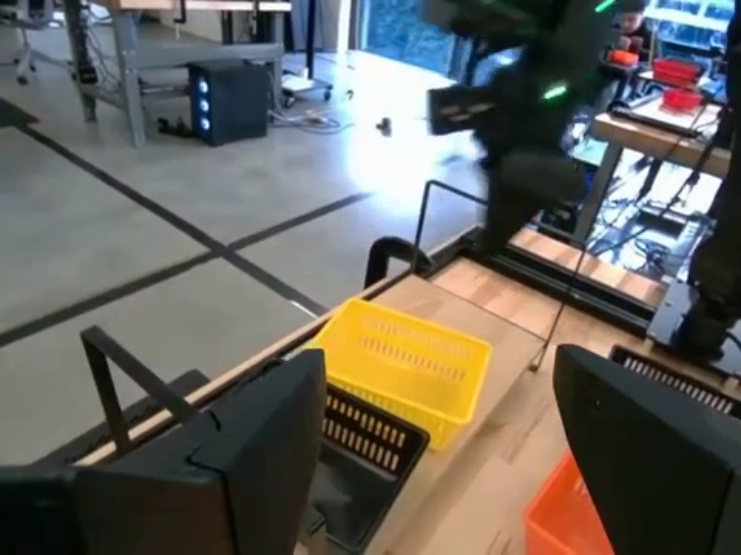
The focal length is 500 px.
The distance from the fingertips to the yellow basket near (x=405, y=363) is 40 cm.
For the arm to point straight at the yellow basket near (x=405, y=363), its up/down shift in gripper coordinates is 19 cm down.
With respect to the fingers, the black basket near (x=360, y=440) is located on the left.
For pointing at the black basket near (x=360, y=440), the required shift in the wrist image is down.
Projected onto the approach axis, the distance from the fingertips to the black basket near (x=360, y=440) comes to 25 cm.
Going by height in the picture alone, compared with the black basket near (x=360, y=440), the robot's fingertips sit higher.
